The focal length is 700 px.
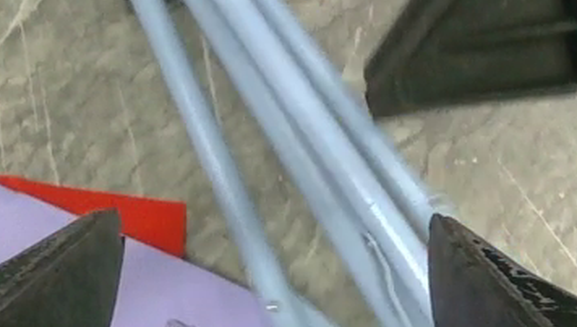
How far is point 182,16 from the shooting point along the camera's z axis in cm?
33.4

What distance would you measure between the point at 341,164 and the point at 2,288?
15.9cm

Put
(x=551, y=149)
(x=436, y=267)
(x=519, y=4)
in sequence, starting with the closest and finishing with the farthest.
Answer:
(x=436, y=267)
(x=519, y=4)
(x=551, y=149)

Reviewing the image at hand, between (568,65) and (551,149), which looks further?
(551,149)

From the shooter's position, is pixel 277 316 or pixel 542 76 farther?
pixel 277 316

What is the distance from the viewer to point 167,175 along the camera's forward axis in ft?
1.028

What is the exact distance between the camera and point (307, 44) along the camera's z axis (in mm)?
279

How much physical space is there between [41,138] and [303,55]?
0.118m

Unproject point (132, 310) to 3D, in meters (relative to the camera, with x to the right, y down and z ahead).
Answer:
(-0.063, 0.060, 0.288)

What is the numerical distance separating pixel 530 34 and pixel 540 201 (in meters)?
0.157

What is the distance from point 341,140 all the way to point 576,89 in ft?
0.276

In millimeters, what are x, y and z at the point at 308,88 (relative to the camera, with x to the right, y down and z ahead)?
(8, -27, 254)

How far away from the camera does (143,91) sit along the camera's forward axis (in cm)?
31.9

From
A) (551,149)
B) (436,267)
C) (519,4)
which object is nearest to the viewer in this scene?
(436,267)

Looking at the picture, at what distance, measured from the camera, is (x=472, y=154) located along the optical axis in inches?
14.46

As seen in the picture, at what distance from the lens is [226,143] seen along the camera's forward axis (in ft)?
0.986

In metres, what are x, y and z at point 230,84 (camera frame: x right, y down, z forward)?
(-0.027, -0.037, 0.333)

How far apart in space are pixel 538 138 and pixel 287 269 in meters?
0.165

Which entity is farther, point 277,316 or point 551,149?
point 551,149

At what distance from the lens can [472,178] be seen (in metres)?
0.364

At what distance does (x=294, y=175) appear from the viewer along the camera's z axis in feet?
0.892

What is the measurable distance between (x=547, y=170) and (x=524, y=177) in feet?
0.053

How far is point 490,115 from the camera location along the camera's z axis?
14.83 inches
